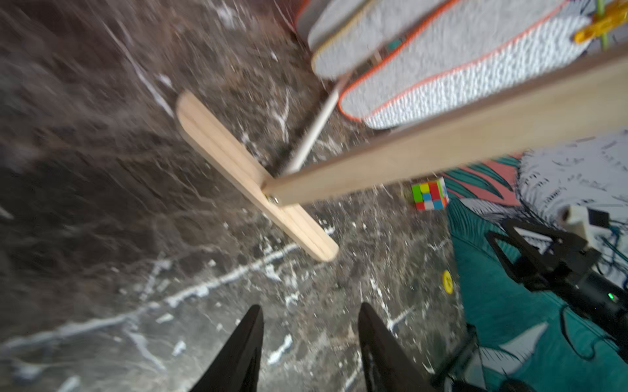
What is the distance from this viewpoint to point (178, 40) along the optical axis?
19.8 cm

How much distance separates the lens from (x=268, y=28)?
281 millimetres

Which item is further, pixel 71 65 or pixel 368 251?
pixel 368 251

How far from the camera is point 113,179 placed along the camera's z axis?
0.148m

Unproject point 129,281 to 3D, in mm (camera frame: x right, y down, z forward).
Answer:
(-119, 57, 146)

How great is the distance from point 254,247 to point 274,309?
0.200 ft

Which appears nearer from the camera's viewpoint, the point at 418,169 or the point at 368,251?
the point at 418,169

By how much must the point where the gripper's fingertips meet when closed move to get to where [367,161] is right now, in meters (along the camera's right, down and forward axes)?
(0.037, -0.067, 0.044)

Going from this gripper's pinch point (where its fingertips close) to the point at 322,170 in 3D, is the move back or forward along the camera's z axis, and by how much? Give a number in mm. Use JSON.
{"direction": "forward", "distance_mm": 67}

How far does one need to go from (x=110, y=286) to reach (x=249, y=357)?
122mm

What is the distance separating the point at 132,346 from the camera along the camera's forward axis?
142 millimetres

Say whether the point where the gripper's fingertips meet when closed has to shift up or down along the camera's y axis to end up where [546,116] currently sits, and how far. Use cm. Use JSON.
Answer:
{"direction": "up", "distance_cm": 7.8}

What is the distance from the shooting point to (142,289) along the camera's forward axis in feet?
0.491

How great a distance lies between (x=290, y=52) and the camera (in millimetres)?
302

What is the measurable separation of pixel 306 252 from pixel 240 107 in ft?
0.548

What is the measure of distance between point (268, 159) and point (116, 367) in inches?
7.39

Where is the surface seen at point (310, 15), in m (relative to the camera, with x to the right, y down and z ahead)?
(0.002, -0.209, 0.281)

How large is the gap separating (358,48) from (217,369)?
27.6 centimetres

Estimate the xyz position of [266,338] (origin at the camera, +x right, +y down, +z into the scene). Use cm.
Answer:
(-3.9, 13.0, 20.5)

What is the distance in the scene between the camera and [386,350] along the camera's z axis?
67 mm

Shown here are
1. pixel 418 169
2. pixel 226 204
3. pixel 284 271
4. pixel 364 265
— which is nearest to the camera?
pixel 418 169

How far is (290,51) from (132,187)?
0.250m

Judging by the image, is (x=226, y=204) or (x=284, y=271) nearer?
(x=226, y=204)

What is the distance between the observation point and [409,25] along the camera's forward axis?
0.208 m

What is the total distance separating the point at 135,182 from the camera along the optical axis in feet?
0.514

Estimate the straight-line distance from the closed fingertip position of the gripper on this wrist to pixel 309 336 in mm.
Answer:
176

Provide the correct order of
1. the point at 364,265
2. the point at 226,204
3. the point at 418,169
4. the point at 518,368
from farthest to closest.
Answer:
the point at 518,368
the point at 364,265
the point at 226,204
the point at 418,169
